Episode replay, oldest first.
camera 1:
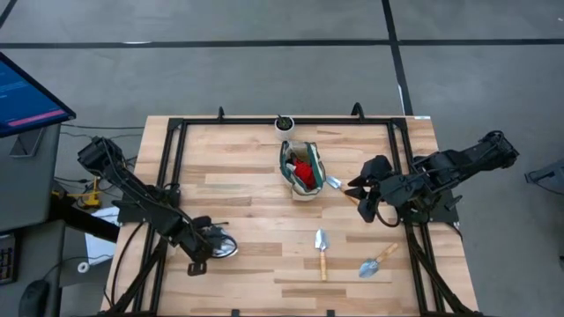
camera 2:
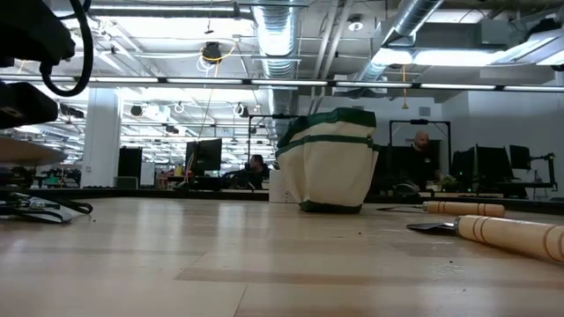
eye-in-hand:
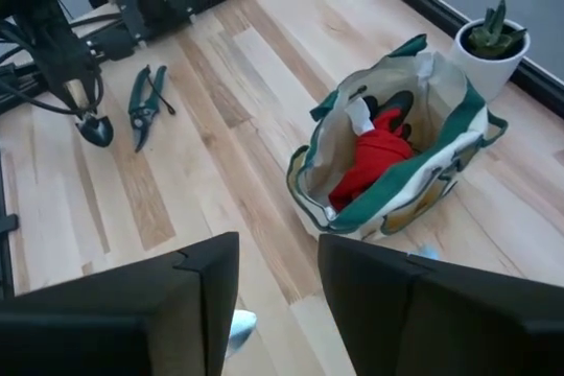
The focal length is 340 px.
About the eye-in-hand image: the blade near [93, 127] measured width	4.2 centimetres
